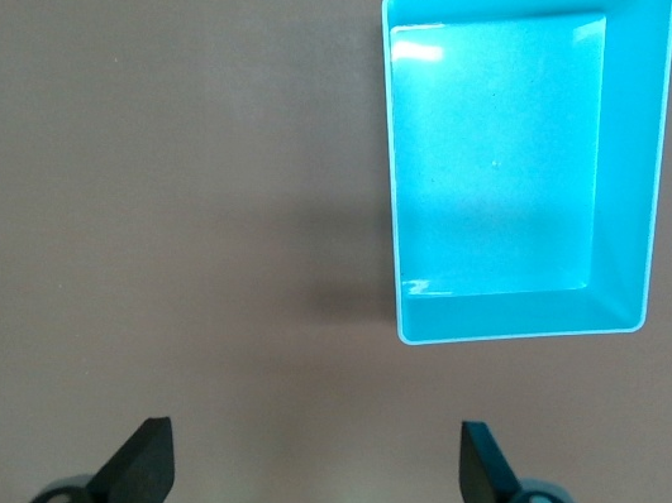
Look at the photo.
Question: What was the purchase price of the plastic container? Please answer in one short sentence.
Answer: The price cannot be determined from the photo.

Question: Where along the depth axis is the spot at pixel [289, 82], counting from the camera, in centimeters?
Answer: 51.4

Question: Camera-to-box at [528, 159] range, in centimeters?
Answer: 52.1

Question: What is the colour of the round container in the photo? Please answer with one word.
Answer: Rectangular.

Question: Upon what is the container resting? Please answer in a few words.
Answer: On a plain greyish-brown surface.

